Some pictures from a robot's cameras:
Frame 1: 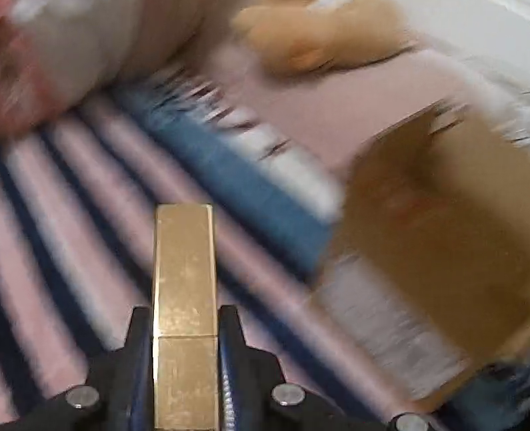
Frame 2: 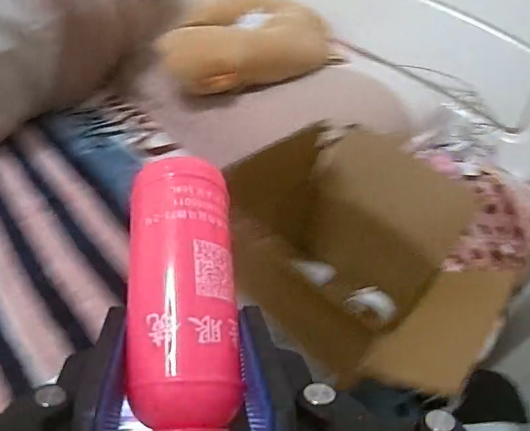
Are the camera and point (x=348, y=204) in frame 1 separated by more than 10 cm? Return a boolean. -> true
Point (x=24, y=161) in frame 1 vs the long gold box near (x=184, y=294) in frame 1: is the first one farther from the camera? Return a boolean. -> true
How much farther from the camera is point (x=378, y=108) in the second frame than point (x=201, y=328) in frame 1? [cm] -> 47.0 cm
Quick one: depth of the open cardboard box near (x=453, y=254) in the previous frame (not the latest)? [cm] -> ~21.2 cm
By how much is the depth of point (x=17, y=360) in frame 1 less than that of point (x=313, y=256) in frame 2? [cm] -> 16.8 cm
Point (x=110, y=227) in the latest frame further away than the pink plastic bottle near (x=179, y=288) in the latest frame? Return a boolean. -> true
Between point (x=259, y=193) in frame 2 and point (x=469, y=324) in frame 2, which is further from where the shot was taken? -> point (x=259, y=193) in frame 2
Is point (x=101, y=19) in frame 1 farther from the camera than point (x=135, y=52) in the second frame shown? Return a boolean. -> false
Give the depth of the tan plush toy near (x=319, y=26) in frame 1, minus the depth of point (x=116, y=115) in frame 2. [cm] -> -11.8 cm
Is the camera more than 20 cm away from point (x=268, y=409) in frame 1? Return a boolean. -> false
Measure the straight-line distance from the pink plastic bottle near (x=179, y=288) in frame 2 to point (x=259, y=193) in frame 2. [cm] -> ~23.1 cm
